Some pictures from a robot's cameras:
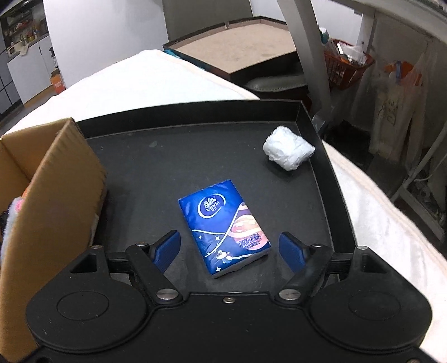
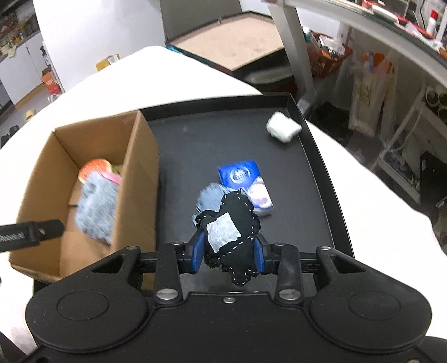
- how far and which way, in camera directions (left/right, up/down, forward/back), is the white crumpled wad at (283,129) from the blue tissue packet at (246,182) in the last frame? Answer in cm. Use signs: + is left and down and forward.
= (-5.7, -7.5, 3.9)
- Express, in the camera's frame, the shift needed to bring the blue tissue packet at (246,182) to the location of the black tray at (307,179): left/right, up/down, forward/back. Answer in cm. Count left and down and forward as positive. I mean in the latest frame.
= (-8.7, -0.4, 2.7)
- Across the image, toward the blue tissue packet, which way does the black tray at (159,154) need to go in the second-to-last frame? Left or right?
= right
